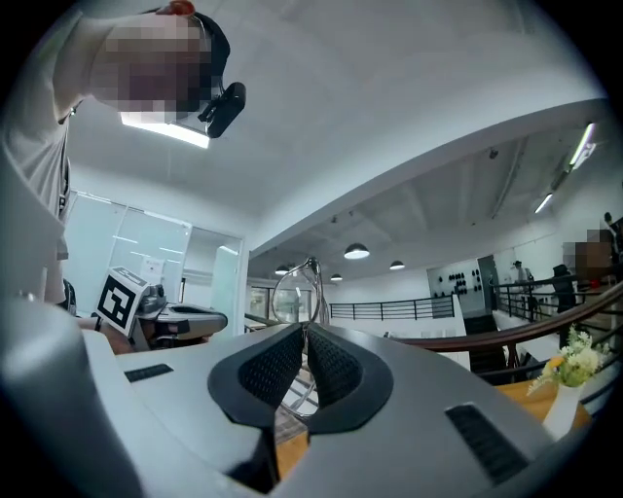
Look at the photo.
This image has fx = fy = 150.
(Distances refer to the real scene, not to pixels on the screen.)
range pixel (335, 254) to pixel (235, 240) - 5.27 meters.
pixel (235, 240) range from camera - 2.68 meters.
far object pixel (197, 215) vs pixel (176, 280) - Pixel (197, 215).
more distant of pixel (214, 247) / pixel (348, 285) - Pixel (348, 285).
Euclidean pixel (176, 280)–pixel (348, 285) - 7.87 meters.
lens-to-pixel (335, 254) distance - 7.16 meters.
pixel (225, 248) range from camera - 2.62 meters.
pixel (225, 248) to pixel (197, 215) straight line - 0.81 meters.
